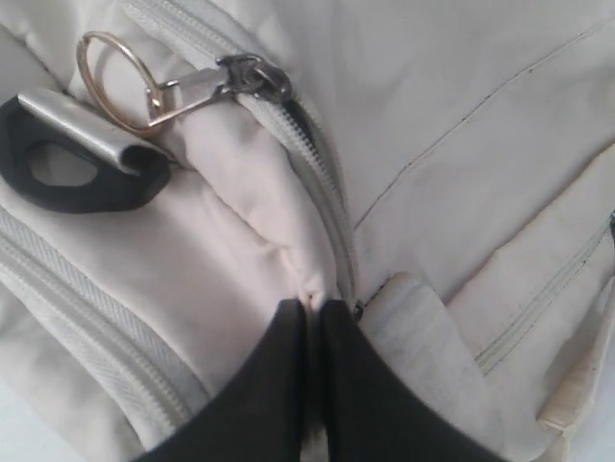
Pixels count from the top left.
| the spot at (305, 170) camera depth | 12.5 centimeters |
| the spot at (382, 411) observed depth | 7.1 centimeters |
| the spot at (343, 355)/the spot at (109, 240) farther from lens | the spot at (109, 240) |
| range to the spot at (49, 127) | 12.9 centimeters |
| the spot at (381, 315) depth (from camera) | 16.5 centimeters |
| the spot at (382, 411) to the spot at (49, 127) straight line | 11.2 centimeters |
